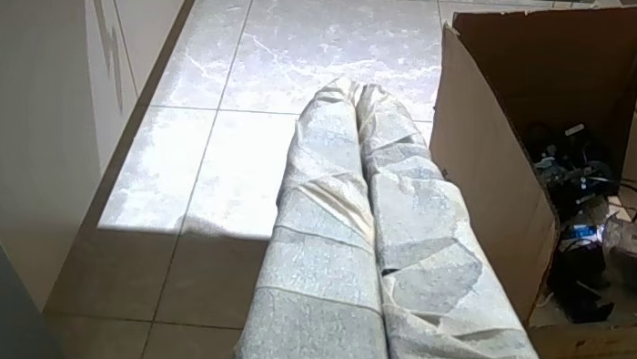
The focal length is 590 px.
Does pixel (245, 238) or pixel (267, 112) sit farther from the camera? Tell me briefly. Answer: Looks like pixel (267, 112).
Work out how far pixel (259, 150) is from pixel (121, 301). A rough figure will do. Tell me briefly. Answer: Somewhere around 0.5 meters.
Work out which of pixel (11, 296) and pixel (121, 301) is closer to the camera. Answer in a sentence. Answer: Pixel (11, 296) is closer to the camera.
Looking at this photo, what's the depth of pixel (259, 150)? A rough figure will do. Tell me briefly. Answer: Close to 1.4 meters.
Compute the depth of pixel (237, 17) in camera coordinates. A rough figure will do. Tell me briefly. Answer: Close to 1.9 meters.
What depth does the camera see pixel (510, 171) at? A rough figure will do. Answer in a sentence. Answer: Its depth is about 0.9 meters.
